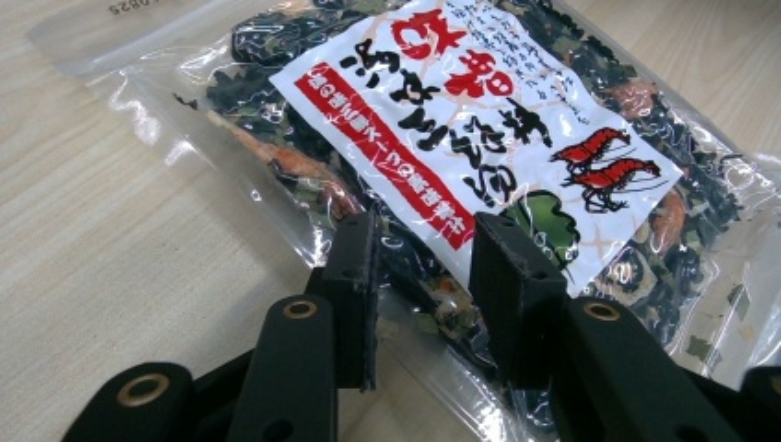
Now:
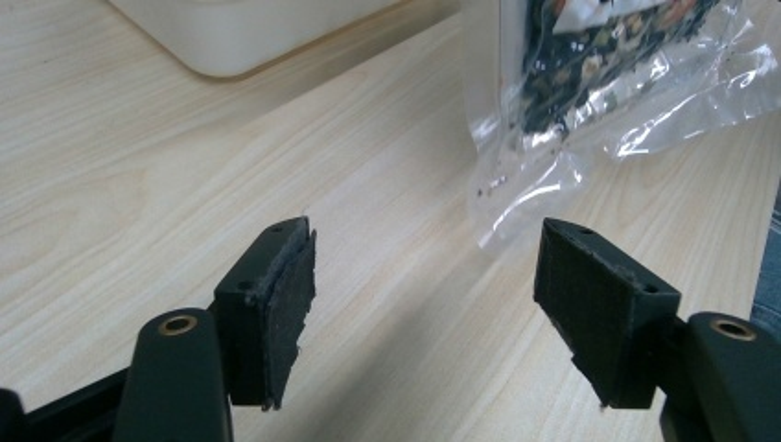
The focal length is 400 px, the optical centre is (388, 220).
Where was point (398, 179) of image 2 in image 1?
hidden
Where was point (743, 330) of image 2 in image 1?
on the gripper
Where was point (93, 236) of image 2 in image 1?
[68, 119]
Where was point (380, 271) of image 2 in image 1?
hidden
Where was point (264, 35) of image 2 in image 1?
out of view
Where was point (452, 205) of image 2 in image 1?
hidden
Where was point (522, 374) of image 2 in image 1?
hidden
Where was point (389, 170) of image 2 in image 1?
hidden
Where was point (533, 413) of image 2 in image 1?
hidden
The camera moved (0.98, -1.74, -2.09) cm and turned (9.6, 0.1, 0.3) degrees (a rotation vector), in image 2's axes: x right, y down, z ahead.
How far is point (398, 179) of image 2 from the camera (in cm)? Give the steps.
Match in image 1: hidden, so can't triangulate
Estimated depth: about 19.9 cm
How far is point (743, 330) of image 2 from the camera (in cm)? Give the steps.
Match in image 1: it moves with the camera, so can't triangulate
Estimated depth: about 6.4 cm
